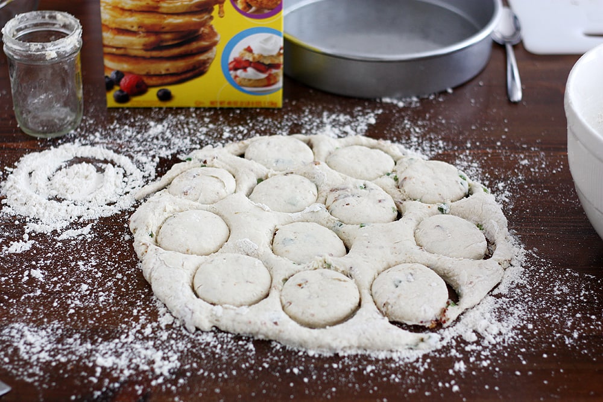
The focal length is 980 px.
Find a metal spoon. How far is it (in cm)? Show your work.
Location: (509, 40)
Endpoints: (505, 7), (515, 101)
Size in pixels = √((515 − 505)² + (101 − 7)²) = 95 px
Physical size ≈ 10.1 cm
Depth = focal length × physical size ÷ size in pixels = 980 × 10.1 ÷ 95 = 104.2 cm
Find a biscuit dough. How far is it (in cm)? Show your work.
Location: (320, 246)
Endpoints: (133, 234), (513, 255)
Size in pixels = √((513 − 133)² + (255 − 234)²) = 381 px
Physical size ≈ 30.0 cm
Depth = focal length × physical size ÷ size in pixels = 980 × 30.0 ÷ 381 = 77.2 cm
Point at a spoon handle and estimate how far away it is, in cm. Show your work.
Location: (512, 76)
Endpoints: (508, 42), (515, 102)
Size in pixels = √((515 − 508)² + (102 − 42)²) = 60 px
Physical size ≈ 6.1 cm
Depth = focal length × physical size ÷ size in pixels = 980 × 6.1 ÷ 60 = 99.6 cm
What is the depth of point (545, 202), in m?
0.844
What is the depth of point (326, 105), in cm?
94.8
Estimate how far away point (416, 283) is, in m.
0.744
